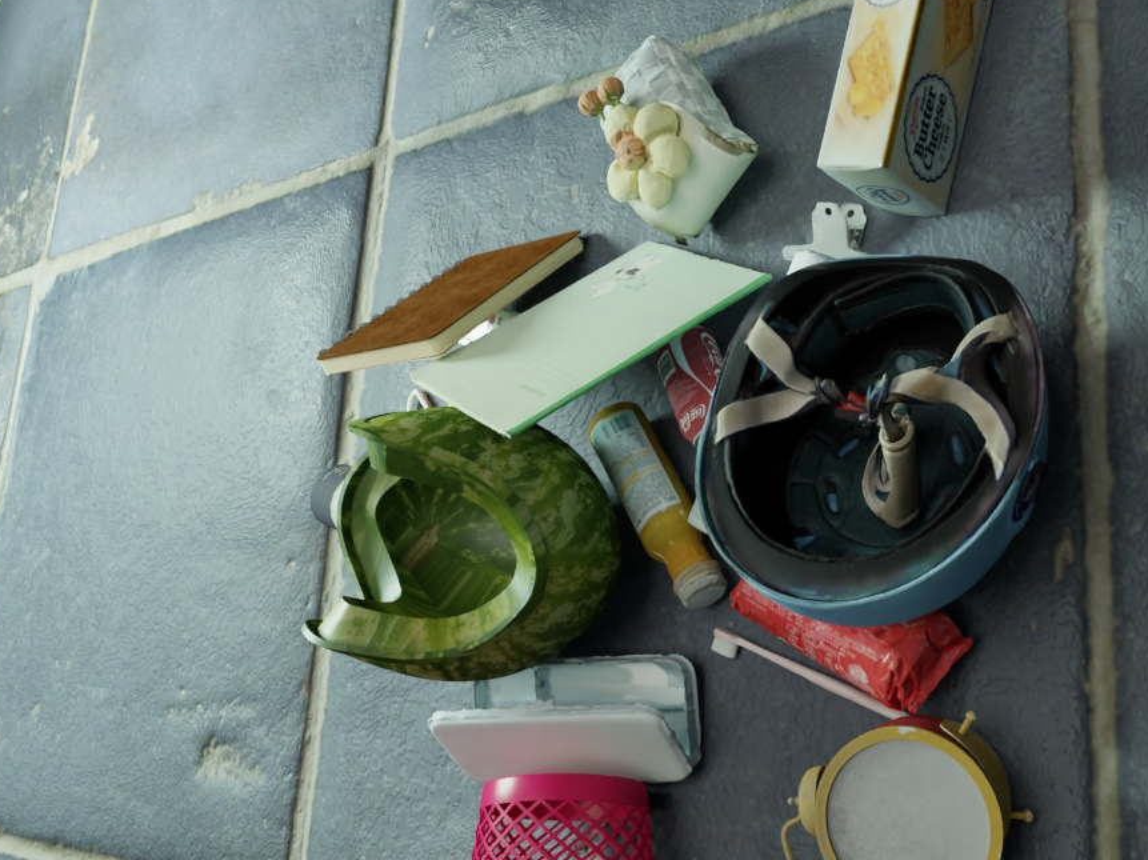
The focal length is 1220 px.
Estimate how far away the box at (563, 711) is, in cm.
95.0
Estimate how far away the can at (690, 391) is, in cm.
100.0
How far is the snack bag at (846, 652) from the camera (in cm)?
86.0
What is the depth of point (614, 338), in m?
0.978
